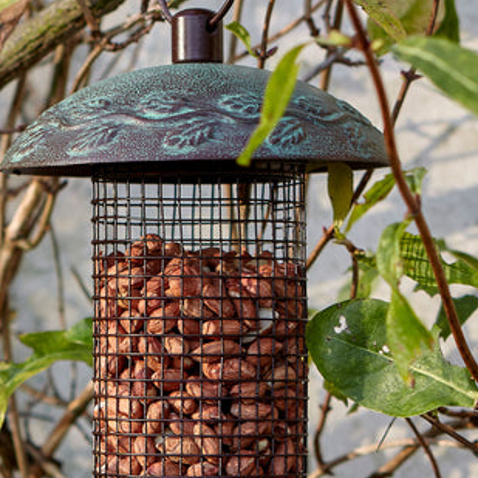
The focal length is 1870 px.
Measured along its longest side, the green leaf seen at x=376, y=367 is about 7.1 centimetres.
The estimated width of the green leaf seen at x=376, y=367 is 4.0 centimetres.
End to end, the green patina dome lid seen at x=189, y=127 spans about 13.3 centimetres.
